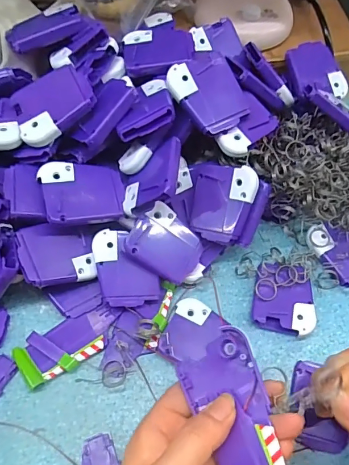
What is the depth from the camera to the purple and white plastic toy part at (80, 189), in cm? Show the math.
Edge pixels: (42, 193), (124, 193)
Real size across the line of sight ≈ 6.5 cm
Size in pixels = 124 − 42 = 82 px
Focal length ≈ 400 px
Distance from the camera = focal length × real size ÷ size in pixels = 400 × 6.5 ÷ 82 = 31.7 cm
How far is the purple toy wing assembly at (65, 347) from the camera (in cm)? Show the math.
Edge pixels: (14, 362), (120, 312)
Real size across the line of sight ≈ 9.3 cm
Size in pixels = √((120 − 14)² + (362 − 312)²) = 117 px
Distance from the camera = focal length × real size ÷ size in pixels = 400 × 9.3 ÷ 117 = 31.8 cm
